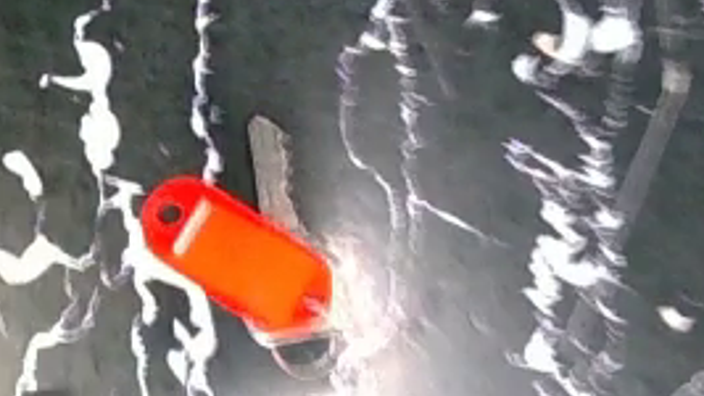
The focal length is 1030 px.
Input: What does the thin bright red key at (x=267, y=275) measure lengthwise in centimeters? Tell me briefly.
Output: Best guess, 5.1 cm.
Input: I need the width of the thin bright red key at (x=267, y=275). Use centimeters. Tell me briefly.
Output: Best guess: 2.3 cm.
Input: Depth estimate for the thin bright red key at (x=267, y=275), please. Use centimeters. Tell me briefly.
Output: Around 24.4 cm.
